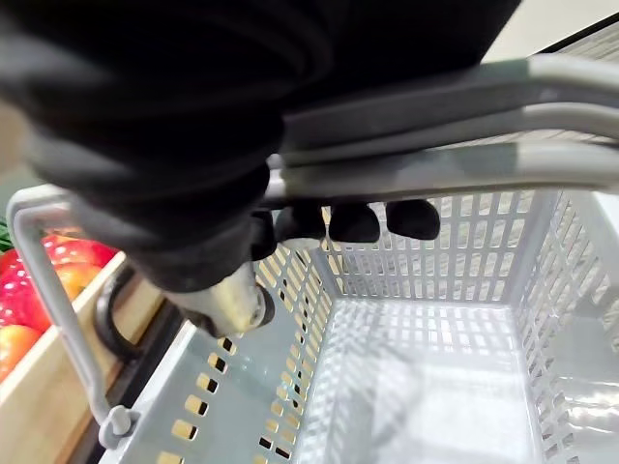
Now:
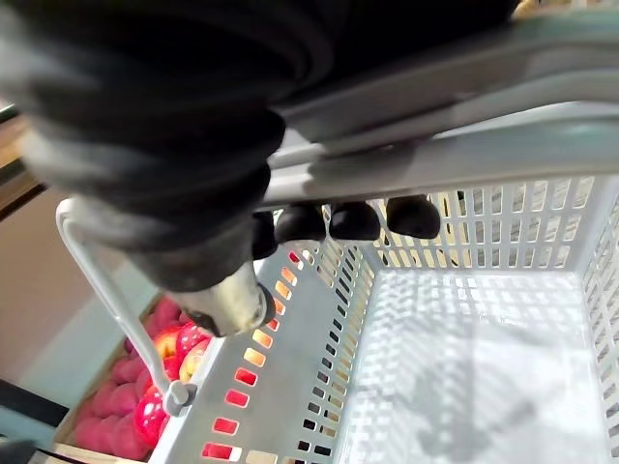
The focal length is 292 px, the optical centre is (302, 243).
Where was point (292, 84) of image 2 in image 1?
on the gripper
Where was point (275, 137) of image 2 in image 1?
on the gripper
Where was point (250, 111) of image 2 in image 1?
on the gripper
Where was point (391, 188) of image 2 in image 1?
moved
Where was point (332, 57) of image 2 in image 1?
on the gripper
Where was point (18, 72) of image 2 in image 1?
on the gripper
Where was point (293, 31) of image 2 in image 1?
on the gripper
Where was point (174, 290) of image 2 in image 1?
on the gripper
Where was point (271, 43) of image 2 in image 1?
on the gripper
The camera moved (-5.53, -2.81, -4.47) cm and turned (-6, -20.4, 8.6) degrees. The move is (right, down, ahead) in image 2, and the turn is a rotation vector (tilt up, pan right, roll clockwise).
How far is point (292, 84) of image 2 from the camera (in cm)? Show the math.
Same point in image 1: it moves with the camera, so can't triangulate
Estimated depth ≈ 5.2 cm
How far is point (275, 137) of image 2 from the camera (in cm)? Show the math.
Same point in image 1: it moves with the camera, so can't triangulate
Estimated depth ≈ 5.7 cm
